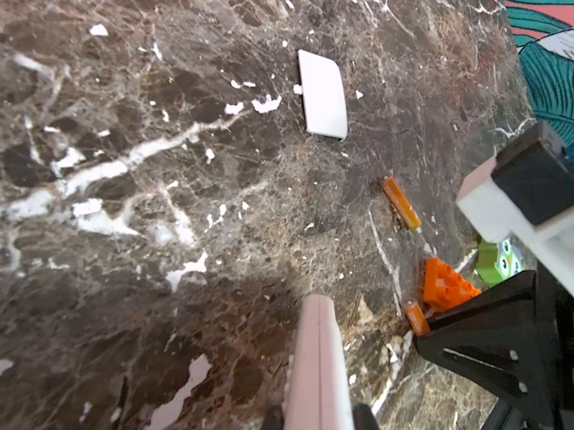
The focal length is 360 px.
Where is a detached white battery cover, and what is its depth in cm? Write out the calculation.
Location: (319, 71)
Edges: (319, 55), (328, 135)
Apparent size = sqrt((328 - 319)^2 + (135 - 55)^2) = 81 px
True size: about 4.9 cm
Distance from the camera = focal length * true size / apparent size = 360 * 4.9 / 81 = 21.8 cm
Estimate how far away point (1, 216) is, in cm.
10.9
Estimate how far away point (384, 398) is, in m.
0.210
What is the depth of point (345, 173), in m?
0.225
